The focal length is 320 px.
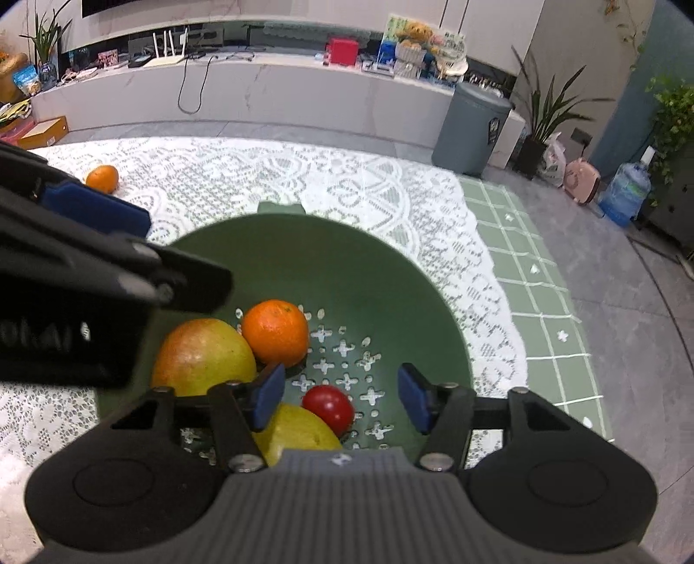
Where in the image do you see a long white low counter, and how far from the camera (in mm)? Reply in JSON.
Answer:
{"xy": [260, 103], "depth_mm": 1297}

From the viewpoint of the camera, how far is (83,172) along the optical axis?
1.152 ft

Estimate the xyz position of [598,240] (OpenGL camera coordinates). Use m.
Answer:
(1.346, 0.262, -1.302)

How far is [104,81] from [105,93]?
71 mm

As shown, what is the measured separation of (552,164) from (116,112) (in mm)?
2411

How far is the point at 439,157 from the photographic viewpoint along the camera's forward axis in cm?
134.2

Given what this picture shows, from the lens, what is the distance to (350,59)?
1226 mm

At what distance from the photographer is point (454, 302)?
0.30m

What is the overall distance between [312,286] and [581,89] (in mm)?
2111

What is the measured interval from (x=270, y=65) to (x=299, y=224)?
53.37 inches

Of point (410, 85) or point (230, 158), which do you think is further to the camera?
point (410, 85)

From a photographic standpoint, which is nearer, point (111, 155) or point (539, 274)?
point (539, 274)

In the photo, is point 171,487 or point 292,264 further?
point 292,264

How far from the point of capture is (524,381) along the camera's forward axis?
0.25 metres

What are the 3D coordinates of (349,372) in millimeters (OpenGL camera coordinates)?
(6, -60, -236)

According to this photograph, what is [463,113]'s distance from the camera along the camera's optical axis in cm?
111.5

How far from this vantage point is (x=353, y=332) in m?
0.25

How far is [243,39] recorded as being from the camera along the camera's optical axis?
1.29m
